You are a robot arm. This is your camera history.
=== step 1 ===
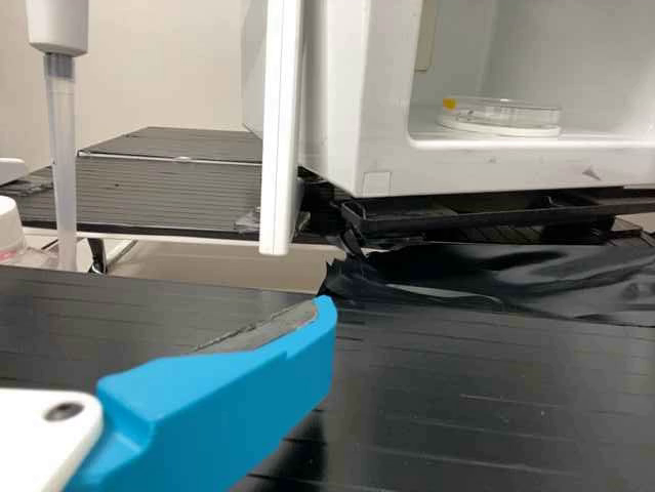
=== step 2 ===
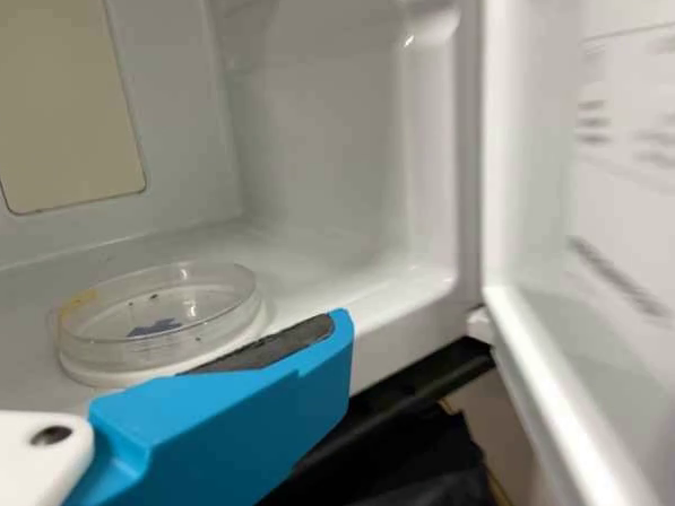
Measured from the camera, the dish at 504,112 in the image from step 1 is 0.360 m away.
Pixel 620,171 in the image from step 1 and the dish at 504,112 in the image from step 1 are 0.095 m apart.
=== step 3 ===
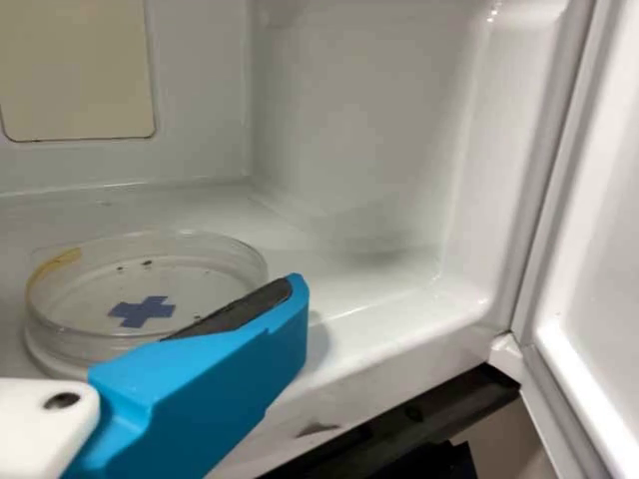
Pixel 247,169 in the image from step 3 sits 0.359 m from the camera.
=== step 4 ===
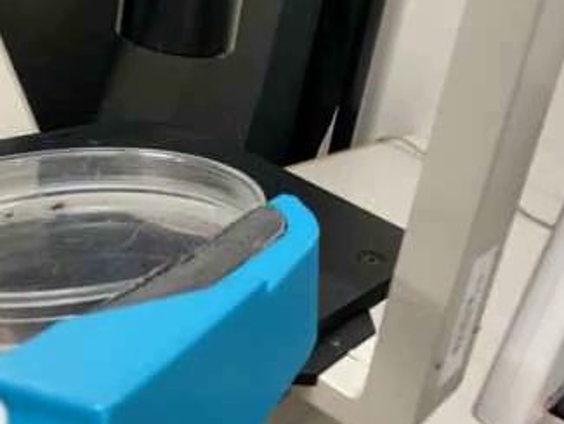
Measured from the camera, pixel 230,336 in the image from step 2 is 0.236 m away.
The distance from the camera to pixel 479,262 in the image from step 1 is 0.305 m.
